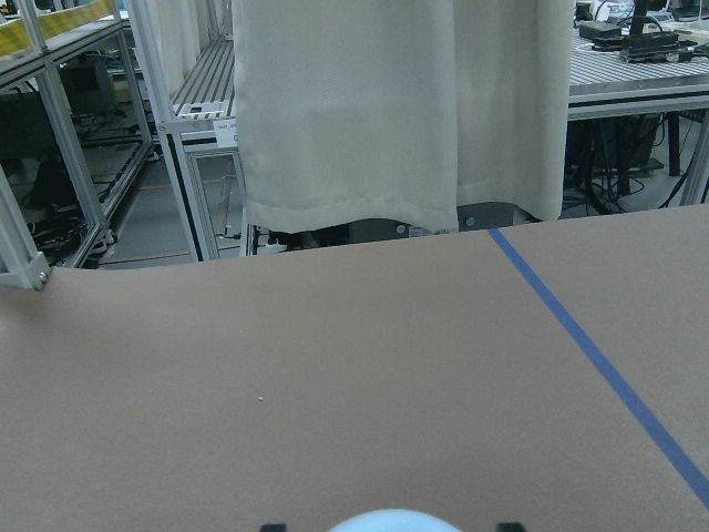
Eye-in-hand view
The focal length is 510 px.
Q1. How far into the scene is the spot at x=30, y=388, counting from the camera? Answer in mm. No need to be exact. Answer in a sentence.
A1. It's about 315 millimeters away.

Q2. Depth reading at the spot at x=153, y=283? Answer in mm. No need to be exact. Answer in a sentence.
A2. The spot at x=153, y=283 sits about 410 millimeters away.

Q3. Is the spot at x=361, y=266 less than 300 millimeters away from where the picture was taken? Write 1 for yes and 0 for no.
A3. 0

